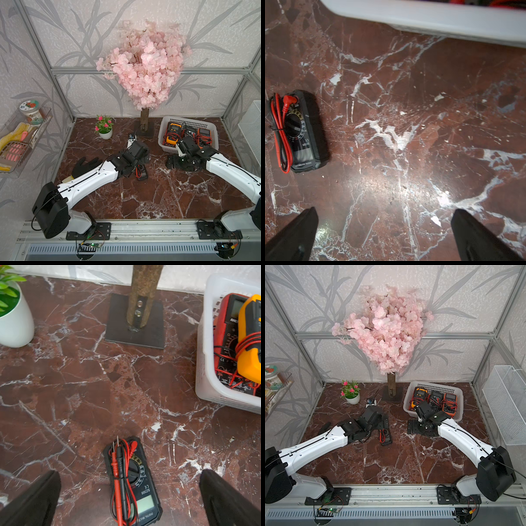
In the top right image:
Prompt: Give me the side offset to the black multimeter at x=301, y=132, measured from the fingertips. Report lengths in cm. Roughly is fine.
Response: 13 cm to the left.

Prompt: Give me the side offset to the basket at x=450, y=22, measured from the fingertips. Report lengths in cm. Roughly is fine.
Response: 4 cm to the right.

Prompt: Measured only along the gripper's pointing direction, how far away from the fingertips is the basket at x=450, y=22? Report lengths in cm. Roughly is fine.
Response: 4 cm.

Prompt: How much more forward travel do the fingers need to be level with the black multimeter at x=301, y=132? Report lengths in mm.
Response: 139 mm.

